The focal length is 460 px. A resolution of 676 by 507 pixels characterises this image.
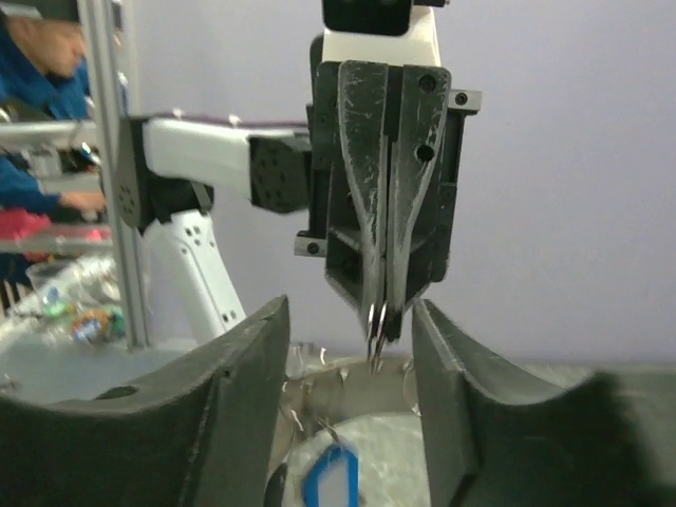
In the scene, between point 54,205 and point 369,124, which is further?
point 54,205

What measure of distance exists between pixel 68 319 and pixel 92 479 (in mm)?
954

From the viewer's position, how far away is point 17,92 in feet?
4.009

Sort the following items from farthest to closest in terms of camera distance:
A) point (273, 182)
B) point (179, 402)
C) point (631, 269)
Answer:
point (631, 269)
point (273, 182)
point (179, 402)

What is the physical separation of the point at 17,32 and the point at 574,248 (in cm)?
141.0

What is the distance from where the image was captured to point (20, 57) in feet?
4.101

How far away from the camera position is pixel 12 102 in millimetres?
1194

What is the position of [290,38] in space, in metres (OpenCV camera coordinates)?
(-0.067, -0.311, 0.667)

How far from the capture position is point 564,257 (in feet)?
2.508

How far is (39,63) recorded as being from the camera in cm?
125.2

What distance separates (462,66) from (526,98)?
0.111m

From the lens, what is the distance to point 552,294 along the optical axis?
792 mm

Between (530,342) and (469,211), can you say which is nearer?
(469,211)

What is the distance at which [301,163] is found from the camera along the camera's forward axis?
0.321m

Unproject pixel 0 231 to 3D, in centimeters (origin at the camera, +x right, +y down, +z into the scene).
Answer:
(-85.5, -5.5, 121.6)

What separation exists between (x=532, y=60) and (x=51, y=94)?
4.094 ft

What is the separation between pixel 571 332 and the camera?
0.820 m
